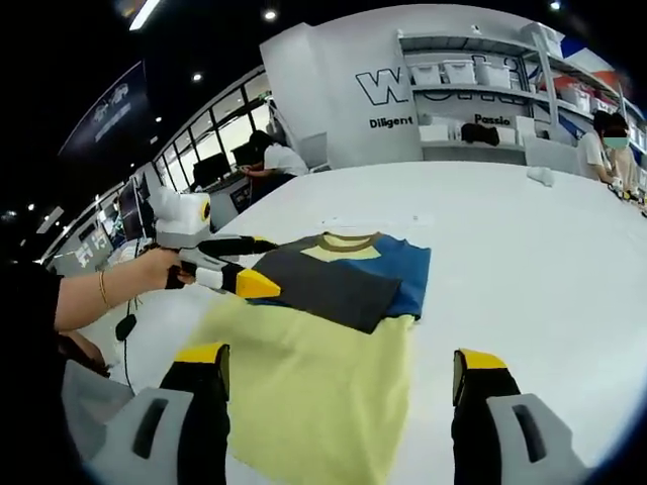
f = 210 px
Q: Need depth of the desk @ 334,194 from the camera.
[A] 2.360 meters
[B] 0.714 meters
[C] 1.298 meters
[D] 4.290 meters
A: B
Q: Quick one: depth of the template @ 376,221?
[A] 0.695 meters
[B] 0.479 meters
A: B
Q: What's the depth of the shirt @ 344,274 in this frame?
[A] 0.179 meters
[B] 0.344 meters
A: B
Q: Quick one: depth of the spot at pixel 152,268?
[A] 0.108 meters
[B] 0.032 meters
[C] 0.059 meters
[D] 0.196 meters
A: D
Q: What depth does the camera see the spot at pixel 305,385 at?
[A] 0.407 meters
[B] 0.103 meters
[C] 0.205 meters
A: C
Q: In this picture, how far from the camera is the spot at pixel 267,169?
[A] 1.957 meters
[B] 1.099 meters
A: A
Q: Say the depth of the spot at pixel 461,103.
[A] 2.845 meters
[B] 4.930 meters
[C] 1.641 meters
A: C
